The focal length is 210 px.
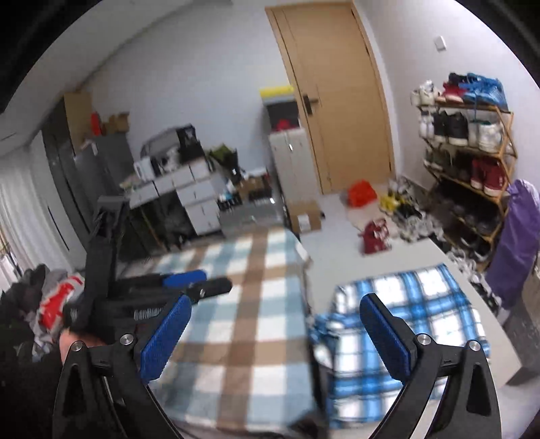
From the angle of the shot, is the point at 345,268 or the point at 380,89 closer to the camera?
the point at 345,268

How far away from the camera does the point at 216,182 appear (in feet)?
5.180

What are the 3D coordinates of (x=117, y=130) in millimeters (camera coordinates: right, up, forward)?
(-1577, 1033, 1431)

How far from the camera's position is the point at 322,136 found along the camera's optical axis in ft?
5.599

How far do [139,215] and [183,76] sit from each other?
140.4 cm

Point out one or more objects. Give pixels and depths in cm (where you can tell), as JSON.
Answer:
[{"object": "folded blue plaid garment", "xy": [436, 309], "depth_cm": 22.5}, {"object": "checked rug", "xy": [243, 321], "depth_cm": 44.6}, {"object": "shoe rack", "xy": [469, 142]}, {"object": "wooden door", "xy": [334, 101], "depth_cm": 153.4}]

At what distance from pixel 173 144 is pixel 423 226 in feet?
6.636

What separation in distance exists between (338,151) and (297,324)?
1748mm

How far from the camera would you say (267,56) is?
1.338m

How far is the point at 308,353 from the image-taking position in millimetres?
345

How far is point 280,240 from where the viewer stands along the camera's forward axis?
2.309 ft

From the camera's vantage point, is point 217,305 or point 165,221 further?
point 165,221

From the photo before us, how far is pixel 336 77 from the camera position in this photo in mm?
1412

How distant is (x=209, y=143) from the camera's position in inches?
68.66

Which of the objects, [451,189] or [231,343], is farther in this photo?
[451,189]

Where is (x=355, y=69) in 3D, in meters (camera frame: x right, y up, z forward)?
(0.723, 1.494, 1.348)

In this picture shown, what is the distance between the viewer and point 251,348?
378mm

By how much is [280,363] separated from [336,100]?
6.363 ft
